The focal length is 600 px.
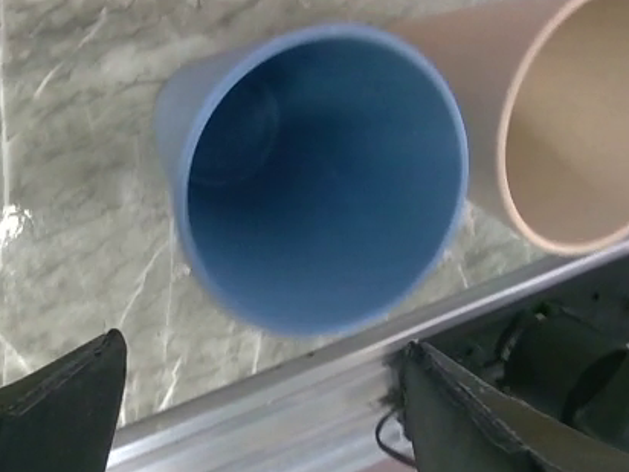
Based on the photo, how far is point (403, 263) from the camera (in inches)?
7.48

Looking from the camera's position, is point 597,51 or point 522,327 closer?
point 597,51

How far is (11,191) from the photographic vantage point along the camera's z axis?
0.251m

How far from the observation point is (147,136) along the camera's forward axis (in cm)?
26.6

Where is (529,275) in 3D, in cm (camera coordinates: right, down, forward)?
(13.5, 2.6, 38.2)

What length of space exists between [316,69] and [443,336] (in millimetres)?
212

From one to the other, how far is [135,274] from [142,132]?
6.8 cm

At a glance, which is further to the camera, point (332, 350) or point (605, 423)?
point (332, 350)

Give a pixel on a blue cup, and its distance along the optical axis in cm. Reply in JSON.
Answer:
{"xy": [322, 199], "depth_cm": 23.4}

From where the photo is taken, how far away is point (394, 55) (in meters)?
0.162

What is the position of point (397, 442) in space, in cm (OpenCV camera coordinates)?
(5.4, 13.4, 38.3)

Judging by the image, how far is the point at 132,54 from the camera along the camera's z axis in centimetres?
25.3

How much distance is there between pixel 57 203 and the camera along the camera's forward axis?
0.260 metres

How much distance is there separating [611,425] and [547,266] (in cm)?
12.3

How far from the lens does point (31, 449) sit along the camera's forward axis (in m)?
0.093

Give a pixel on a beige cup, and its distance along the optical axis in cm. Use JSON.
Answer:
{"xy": [605, 107], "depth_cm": 24.1}

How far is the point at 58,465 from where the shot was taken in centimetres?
10.4

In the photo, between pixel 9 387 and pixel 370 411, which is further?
pixel 370 411

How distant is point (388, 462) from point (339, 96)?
268 millimetres
